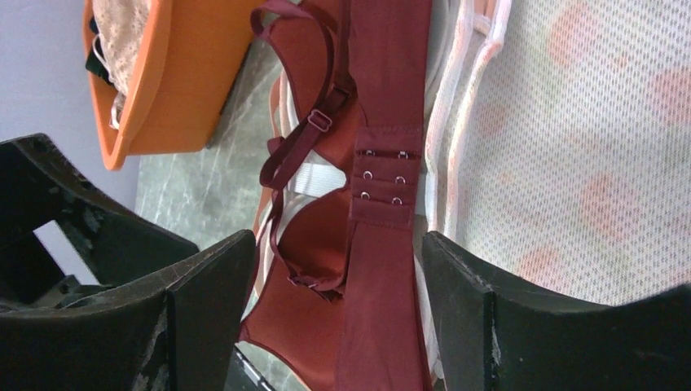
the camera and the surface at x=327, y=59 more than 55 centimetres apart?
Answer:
No
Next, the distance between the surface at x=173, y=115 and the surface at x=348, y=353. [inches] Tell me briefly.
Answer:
Measured in 3D, the distance from the surface at x=173, y=115 to the surface at x=348, y=353 is 12.0 inches.
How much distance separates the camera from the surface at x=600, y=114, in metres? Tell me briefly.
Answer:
The depth of the surface at x=600, y=114 is 0.160 metres.
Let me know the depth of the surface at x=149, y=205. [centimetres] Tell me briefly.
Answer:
Relative to the camera, the surface at x=149, y=205 sits at a depth of 61.6 centimetres.
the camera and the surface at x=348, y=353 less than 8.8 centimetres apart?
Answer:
No
